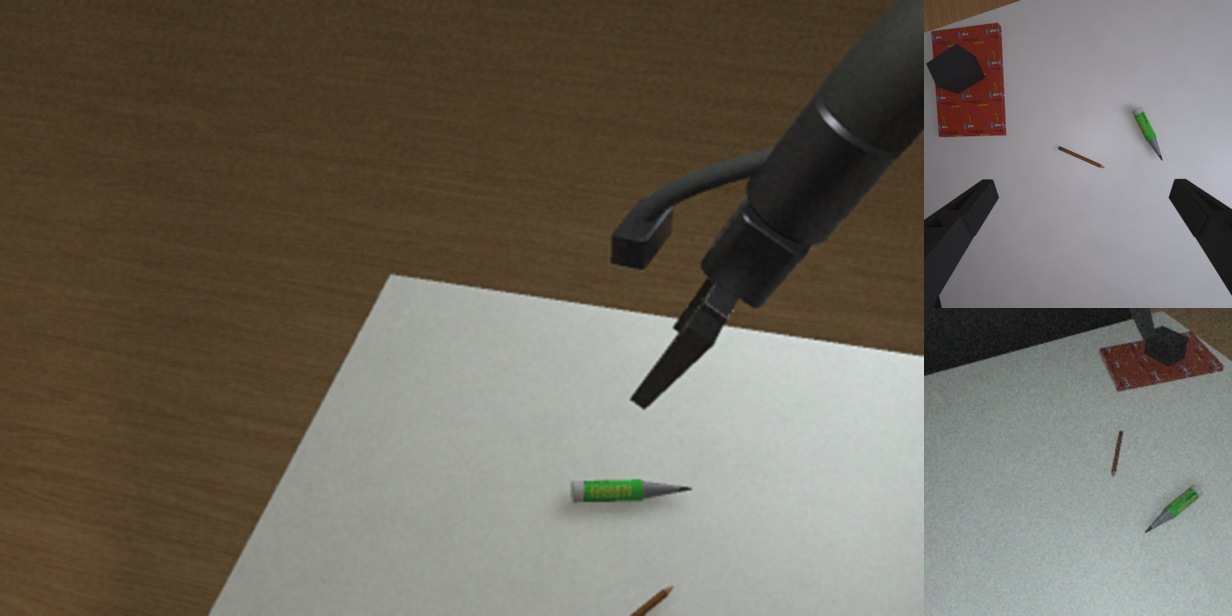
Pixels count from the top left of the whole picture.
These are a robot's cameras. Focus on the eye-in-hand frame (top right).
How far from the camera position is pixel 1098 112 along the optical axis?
1.078 feet

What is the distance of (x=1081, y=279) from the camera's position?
0.357m

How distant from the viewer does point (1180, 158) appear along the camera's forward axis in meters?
0.313

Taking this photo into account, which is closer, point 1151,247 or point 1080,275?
point 1151,247

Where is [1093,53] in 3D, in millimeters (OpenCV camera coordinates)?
(30, -196, 322)

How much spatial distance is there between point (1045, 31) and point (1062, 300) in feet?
1.874

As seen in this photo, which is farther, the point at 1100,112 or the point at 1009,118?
the point at 1009,118

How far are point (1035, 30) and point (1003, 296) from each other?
23.25 inches

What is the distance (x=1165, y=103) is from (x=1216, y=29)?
0.148 meters

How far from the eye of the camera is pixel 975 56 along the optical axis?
1.126 feet

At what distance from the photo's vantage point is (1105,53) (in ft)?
1.047

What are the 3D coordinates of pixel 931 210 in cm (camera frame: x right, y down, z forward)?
(-35.0, 13.5, 39.8)

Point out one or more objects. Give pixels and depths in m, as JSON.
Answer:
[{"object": "block", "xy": [955, 69], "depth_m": 0.301}, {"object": "pencil", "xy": [1081, 157], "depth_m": 0.332}, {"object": "book", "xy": [980, 98], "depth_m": 0.348}, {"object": "marker", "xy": [1146, 130], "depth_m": 0.300}]

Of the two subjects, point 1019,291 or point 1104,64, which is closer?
point 1104,64

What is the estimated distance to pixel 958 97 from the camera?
0.355m

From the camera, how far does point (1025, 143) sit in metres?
0.354

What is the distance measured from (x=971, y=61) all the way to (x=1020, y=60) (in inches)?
3.56

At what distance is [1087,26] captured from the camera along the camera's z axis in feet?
1.051
